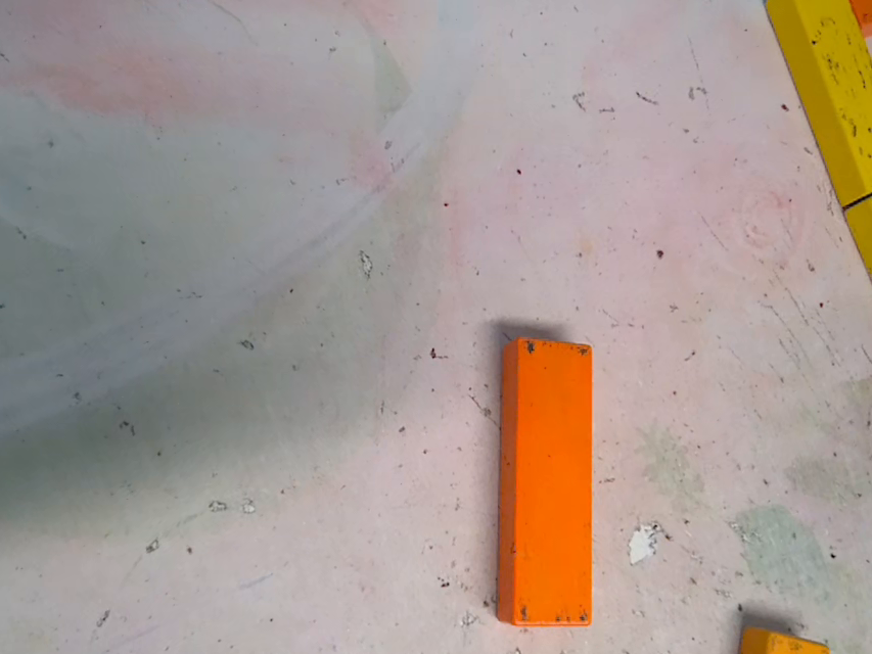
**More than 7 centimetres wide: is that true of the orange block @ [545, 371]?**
no

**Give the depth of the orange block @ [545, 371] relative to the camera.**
Around 22.9 centimetres.

